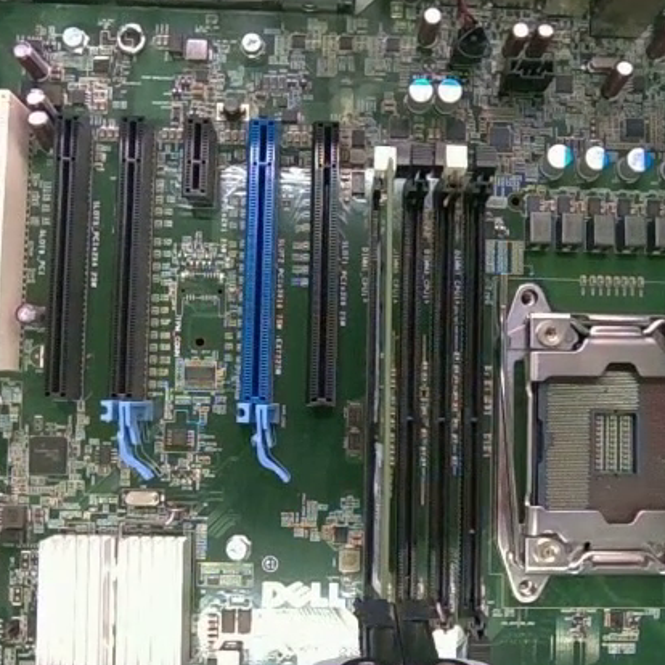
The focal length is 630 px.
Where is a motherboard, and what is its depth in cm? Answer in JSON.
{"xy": [463, 304], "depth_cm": 20.7}
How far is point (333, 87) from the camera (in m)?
0.210
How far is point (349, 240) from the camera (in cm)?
20.8
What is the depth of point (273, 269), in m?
0.204
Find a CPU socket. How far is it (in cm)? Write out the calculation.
Pixel: (616, 448)
Edges: (620, 573), (623, 314)
Size in the image = sqrt((623 - 620)^2 + (573 - 314)^2) = 259 px
Actual size ≈ 8.4 cm
Depth = focal length * actual size / size in the image = 630 * 8.4 / 259 = 20.4 cm
